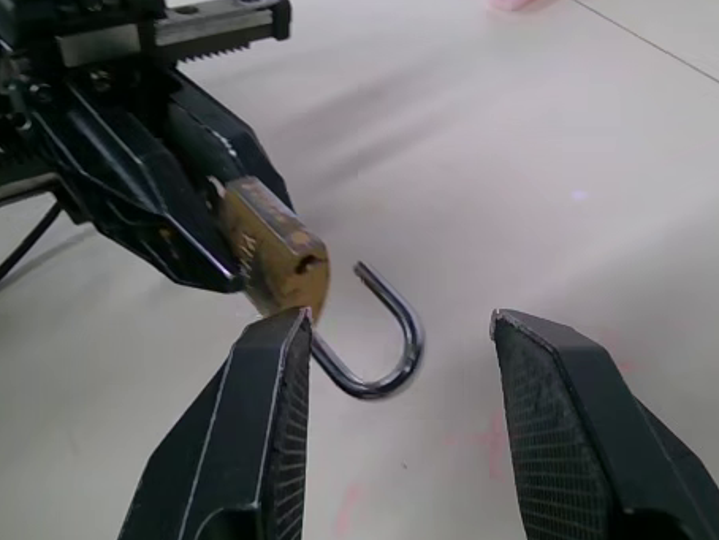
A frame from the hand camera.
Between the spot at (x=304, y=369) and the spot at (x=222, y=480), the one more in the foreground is the spot at (x=222, y=480).
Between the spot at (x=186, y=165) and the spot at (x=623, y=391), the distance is 4.4 in.
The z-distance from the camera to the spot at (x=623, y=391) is 2.7 in.
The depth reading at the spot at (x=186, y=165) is 5.8 in.
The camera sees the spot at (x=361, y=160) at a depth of 11.8 in.
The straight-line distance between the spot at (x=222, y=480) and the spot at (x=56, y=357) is 9.3 in.
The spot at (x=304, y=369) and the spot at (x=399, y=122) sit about 9.5 in from each other.
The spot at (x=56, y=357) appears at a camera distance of 10.4 in.
